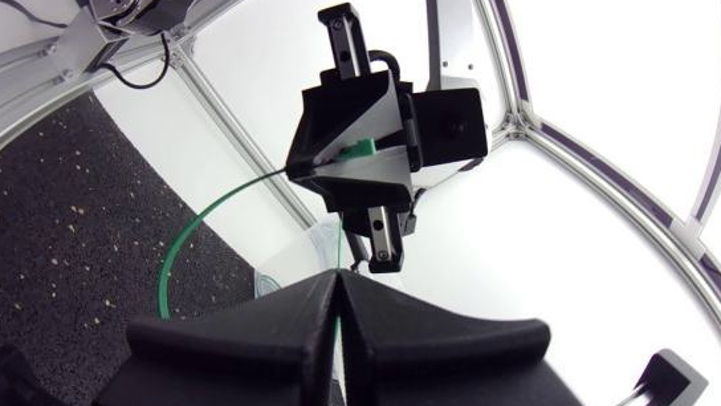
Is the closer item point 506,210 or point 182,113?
point 182,113

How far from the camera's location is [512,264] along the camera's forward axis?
0.639 metres

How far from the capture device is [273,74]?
0.649 meters

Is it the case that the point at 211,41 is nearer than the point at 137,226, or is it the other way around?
the point at 137,226

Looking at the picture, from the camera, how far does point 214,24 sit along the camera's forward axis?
535 mm

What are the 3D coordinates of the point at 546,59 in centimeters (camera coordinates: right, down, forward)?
(50.1, -37.4, 62.2)

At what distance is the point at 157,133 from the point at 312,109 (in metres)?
0.372

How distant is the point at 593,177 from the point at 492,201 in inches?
12.02

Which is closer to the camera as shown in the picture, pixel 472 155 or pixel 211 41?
pixel 472 155

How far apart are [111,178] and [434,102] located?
0.313 m

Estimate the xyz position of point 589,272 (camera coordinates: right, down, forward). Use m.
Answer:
(0.513, 0.157, 0.518)

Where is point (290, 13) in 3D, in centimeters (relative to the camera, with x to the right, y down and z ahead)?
(-15.2, -42.9, 57.6)

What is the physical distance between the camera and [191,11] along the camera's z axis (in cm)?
47.4

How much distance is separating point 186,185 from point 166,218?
11.2cm

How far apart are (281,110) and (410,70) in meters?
0.351

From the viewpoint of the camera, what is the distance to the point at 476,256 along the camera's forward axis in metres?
0.702

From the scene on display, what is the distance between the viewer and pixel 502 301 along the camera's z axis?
590mm

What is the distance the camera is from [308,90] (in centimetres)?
15.0

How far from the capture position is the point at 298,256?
42.1 centimetres

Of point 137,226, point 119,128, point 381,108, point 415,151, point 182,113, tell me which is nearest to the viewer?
point 381,108

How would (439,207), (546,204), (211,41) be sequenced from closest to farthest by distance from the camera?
(211,41) → (546,204) → (439,207)

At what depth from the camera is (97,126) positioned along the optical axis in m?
0.235

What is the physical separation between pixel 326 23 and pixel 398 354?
0.554 ft
